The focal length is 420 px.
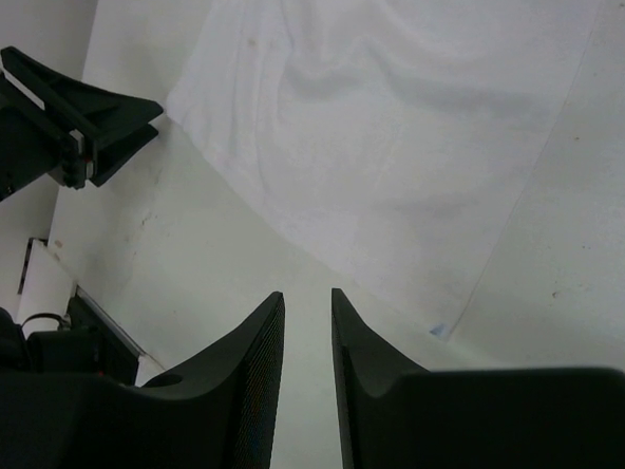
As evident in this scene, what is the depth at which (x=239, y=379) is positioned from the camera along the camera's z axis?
0.263 ft

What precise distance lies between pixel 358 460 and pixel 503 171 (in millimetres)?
168

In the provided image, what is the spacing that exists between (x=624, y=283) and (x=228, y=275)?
255 mm

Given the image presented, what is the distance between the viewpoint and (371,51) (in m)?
0.259

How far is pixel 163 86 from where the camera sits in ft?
1.438

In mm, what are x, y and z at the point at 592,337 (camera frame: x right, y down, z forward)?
(115, 42, 165)

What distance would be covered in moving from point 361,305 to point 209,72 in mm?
264

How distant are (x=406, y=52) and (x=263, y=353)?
7.97 inches

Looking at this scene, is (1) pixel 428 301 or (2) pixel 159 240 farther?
(2) pixel 159 240

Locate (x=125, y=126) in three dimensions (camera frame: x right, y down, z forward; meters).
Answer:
(-0.167, -0.096, 0.373)

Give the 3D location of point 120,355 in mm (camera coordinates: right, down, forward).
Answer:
(-194, 122, 418)

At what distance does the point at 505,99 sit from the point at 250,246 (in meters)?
0.196

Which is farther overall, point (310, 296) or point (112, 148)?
point (112, 148)

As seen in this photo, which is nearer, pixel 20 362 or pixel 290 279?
pixel 290 279

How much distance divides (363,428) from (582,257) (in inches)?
6.25

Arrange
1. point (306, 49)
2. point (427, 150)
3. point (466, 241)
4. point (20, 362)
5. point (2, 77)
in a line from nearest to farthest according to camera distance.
point (466, 241)
point (427, 150)
point (306, 49)
point (2, 77)
point (20, 362)

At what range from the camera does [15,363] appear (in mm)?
372

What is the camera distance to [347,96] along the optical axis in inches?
10.52

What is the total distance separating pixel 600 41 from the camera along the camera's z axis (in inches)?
6.95

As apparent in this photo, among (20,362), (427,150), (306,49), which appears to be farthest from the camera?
(20,362)

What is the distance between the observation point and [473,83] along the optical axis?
0.212 metres

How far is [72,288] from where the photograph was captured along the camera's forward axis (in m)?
0.542

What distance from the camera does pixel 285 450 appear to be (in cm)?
26.9
